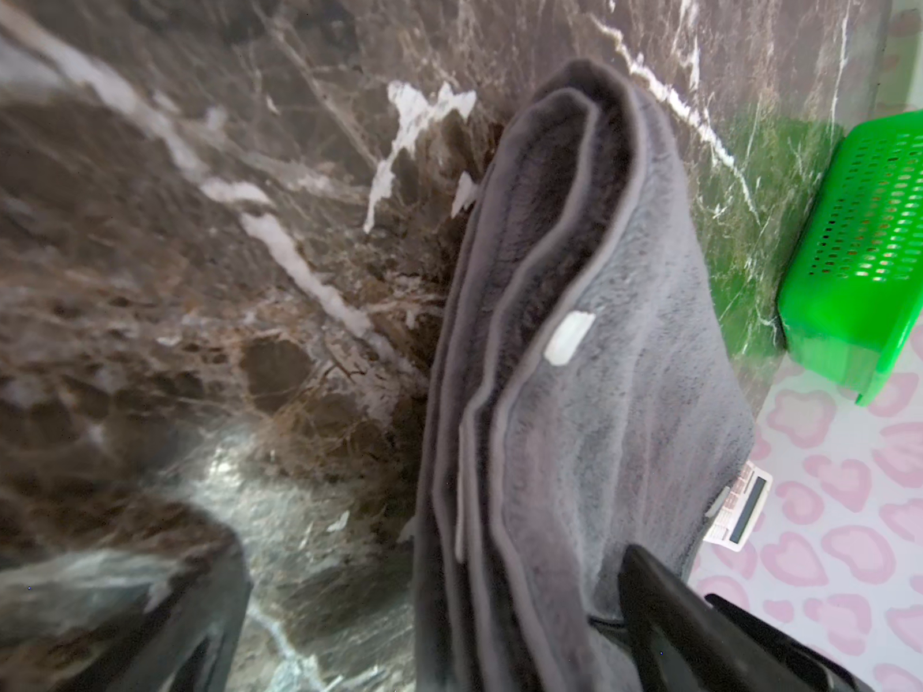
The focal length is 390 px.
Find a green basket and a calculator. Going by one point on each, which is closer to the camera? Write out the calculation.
Green basket: at (878, 228), depth ≈ 35.8 cm
Calculator: at (741, 503), depth ≈ 55.1 cm
Compare the depths: 35.8 < 55.1
Answer: green basket
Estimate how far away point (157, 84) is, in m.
0.063
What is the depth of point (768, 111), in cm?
24.5
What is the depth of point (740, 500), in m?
0.545
